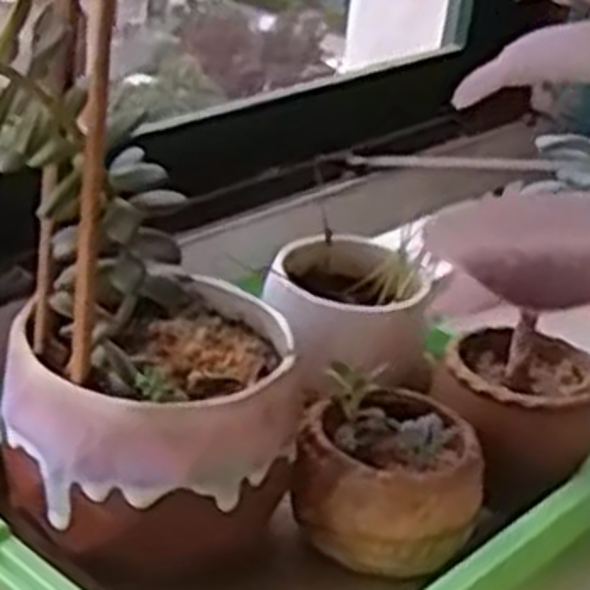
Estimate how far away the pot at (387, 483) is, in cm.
53.6
